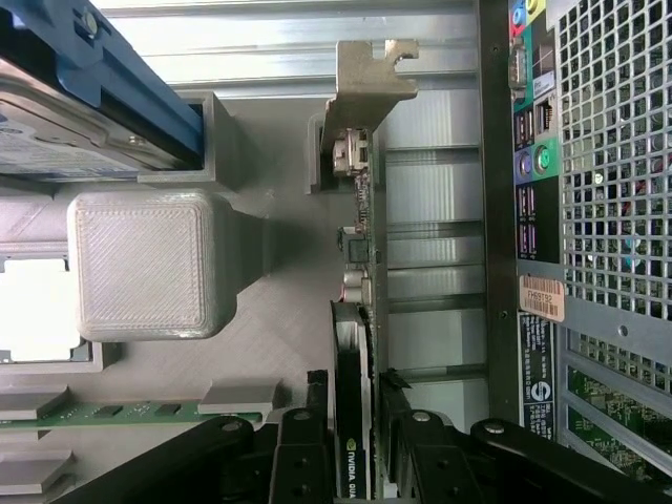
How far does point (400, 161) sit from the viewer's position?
0.726 feet

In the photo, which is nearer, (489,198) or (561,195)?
(561,195)

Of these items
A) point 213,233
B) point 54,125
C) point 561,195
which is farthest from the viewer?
point 561,195

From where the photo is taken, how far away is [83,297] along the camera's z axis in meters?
0.076

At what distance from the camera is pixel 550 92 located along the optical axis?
0.555 ft

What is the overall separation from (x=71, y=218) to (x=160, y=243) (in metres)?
0.018

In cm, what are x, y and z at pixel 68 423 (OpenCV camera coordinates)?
(-12.7, 7.9, 19.4)

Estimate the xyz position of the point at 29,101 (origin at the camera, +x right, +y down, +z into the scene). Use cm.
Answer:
(-6.7, -3.4, 8.9)

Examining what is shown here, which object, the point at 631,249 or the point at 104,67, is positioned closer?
the point at 104,67

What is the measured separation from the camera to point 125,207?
75 mm

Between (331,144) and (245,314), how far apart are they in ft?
0.348

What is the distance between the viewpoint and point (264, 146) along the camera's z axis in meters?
0.214

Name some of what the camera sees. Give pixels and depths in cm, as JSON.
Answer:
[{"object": "gpu", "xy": [354, 315], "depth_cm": 14.6}]

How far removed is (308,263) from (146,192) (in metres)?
0.143

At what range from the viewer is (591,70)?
5.68 inches

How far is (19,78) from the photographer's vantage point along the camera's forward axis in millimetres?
78

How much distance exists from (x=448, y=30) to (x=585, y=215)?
127mm

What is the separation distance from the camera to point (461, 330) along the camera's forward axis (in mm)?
227
